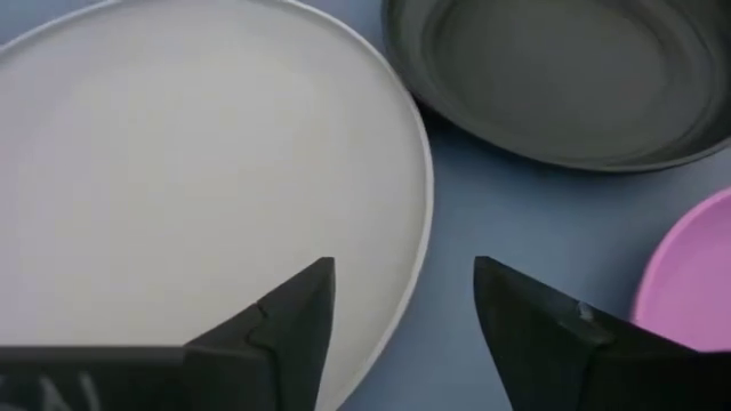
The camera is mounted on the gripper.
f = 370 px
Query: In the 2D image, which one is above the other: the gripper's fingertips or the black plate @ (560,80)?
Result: The black plate @ (560,80)
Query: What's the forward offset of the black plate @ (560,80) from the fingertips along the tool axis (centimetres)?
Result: 11.1 centimetres
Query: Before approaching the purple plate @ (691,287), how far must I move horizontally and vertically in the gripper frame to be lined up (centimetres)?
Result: Right: 12.0 centimetres, then down: 2.6 centimetres
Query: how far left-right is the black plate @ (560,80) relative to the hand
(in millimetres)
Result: Right: 92 millimetres
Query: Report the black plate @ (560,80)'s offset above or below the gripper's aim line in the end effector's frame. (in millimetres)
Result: Up: 50 millimetres
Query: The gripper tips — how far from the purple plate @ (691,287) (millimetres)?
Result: 126 millimetres
